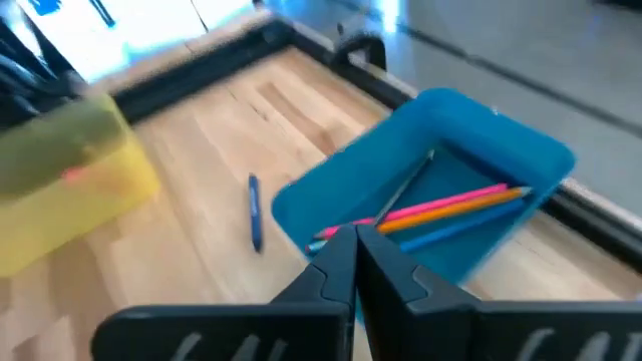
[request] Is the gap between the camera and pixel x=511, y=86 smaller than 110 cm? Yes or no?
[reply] No.
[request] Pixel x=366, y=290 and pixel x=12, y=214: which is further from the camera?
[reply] Pixel x=12, y=214.
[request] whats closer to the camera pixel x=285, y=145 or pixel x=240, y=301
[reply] Pixel x=240, y=301.
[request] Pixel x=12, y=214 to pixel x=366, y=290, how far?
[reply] About 33.2 cm.
